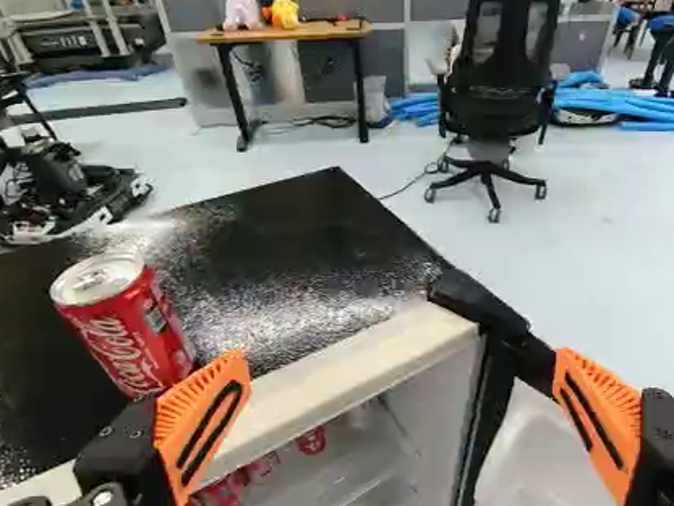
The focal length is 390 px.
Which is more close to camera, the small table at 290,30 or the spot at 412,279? spot at 412,279
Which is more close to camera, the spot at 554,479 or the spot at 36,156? spot at 554,479
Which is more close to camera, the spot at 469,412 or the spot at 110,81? spot at 469,412
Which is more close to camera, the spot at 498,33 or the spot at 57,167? spot at 498,33
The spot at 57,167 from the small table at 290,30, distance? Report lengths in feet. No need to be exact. 5
